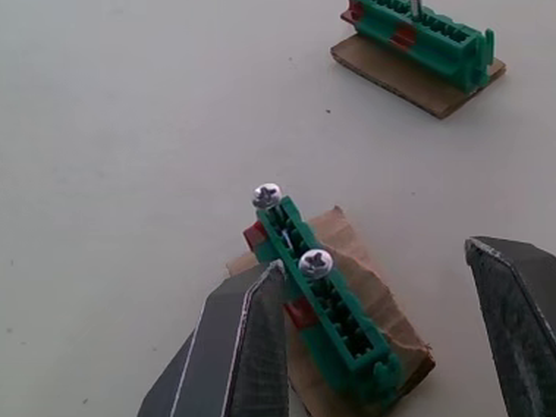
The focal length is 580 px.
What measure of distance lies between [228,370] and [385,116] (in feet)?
0.384

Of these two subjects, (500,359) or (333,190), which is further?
(333,190)

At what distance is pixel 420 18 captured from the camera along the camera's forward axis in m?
0.152

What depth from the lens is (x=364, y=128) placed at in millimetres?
168

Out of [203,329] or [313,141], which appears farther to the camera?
[313,141]

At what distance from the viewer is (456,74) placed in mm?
151

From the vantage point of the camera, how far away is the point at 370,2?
6.46 inches

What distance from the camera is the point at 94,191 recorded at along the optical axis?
0.169 meters

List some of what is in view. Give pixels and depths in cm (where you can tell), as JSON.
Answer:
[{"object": "small green plastic terminal block", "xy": [323, 307], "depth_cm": 10.7}, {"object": "pale tabletop", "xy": [43, 146]}]

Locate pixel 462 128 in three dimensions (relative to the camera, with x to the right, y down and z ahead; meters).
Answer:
(0.053, -0.023, 0.157)

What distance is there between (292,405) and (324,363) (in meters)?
0.019

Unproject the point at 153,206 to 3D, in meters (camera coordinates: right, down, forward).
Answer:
(-0.034, 0.000, 0.161)

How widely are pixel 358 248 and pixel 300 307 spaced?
0.94 inches

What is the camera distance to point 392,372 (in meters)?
0.099

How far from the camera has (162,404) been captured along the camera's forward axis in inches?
2.65

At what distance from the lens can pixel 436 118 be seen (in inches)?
6.38

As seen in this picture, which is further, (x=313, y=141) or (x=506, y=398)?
(x=313, y=141)
